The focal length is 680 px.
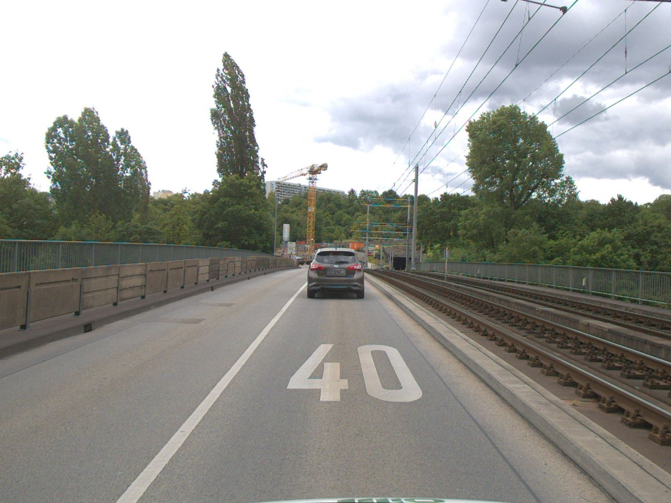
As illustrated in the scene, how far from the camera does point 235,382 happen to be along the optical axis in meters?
7.50

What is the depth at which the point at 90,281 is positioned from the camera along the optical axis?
12828mm

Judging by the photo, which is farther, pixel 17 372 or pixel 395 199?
pixel 395 199

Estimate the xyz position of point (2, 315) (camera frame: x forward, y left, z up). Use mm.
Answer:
(9469, 4579, -832)

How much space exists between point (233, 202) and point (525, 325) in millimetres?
66966

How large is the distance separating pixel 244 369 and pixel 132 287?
7.90 meters

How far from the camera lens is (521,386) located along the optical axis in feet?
22.3

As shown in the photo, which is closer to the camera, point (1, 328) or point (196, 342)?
point (1, 328)

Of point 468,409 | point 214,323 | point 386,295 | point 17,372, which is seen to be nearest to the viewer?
point 468,409

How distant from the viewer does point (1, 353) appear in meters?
8.68

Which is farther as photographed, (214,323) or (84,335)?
(214,323)

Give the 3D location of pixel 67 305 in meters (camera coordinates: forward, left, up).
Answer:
(11.70, 4.56, -0.88)

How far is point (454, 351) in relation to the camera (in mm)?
10002

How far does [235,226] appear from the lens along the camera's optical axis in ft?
257

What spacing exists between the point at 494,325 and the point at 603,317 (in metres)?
2.80

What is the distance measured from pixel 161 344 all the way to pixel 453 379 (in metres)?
4.70

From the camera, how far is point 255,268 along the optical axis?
3939 cm

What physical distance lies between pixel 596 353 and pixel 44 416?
776 centimetres

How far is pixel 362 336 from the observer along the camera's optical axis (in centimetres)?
1170

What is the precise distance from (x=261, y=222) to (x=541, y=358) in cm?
7046

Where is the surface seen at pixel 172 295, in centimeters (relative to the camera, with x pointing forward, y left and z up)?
(1807, 431, -112)

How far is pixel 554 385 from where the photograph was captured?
312 inches

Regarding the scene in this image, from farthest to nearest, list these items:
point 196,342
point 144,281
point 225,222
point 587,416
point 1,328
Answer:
point 225,222, point 144,281, point 196,342, point 1,328, point 587,416
